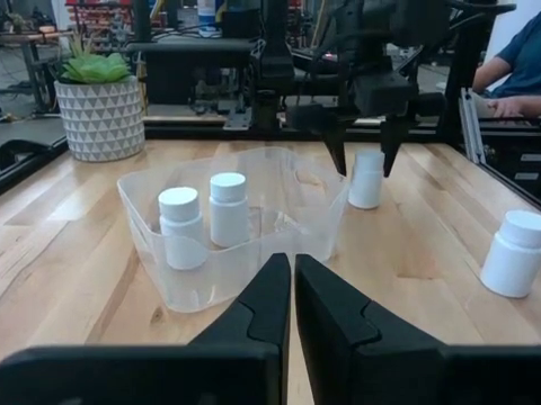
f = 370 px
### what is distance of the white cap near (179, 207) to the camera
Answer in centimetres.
Close to 32 cm.

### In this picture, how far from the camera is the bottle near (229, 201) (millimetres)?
The camera is 365 mm from the bottle near (229, 201).

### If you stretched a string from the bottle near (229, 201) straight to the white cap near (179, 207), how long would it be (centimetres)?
That's roughly 6 cm.

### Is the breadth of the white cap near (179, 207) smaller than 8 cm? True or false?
true

